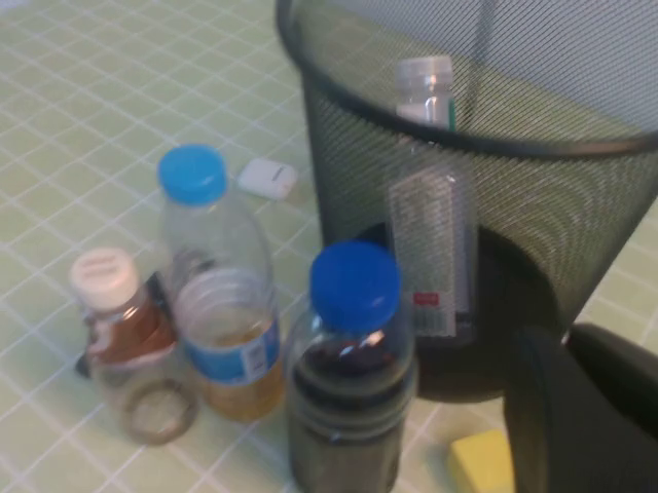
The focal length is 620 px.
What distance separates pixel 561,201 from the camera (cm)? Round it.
30 cm
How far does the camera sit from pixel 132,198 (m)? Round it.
0.59 m
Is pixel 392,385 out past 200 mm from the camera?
yes
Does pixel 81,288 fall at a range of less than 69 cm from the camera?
yes
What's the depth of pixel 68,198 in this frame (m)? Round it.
0.58 m
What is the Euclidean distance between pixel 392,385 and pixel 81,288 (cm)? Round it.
16 cm
